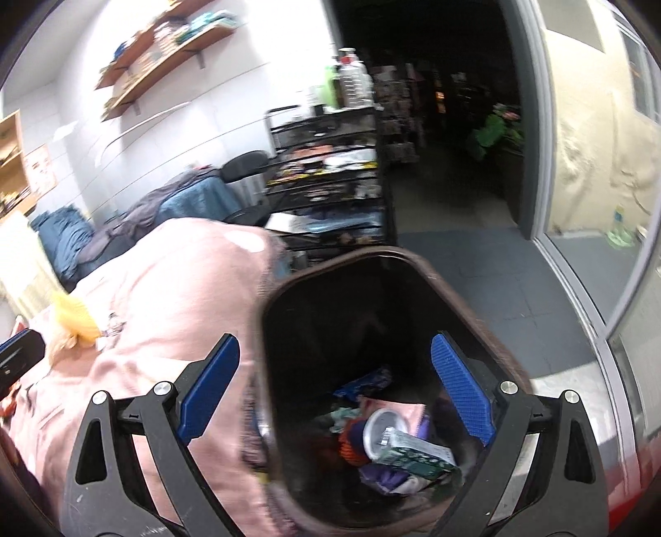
Input: Camera distance of pixel (428, 189)? Reply in plain English.
Output: The distance from the camera to pixel (428, 189) is 213.6 centimeters.
Input: Camera distance of the green pack at (417, 454)? Reply in plain English.
Output: The distance from the camera to the green pack at (417, 454) is 25.4 centimeters.
Input: Camera distance of the dark bin at (417, 264)? Reply in plain English.
Output: The distance from the camera to the dark bin at (417, 264) is 28.3 centimeters.
Input: Camera distance of pixel (203, 459)? Reply in plain English.
Output: The distance from the camera to pixel (203, 459) is 11.4 centimeters.
Input: Camera distance of pixel (456, 110)? Reply in plain English.
Output: The distance from the camera to pixel (456, 110) is 245.5 centimeters.
